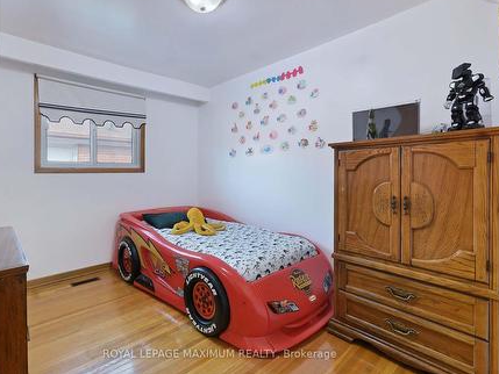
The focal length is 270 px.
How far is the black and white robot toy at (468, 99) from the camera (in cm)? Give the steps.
Endpoints: (468, 62), (453, 130)
Physical size ≈ 38.7 cm
Apparent size = √((468 − 453)² + (130 − 62)²) = 70 px
Distance = focal length × physical size / apparent size = 270 × 38.7 / 70 = 149.3 cm
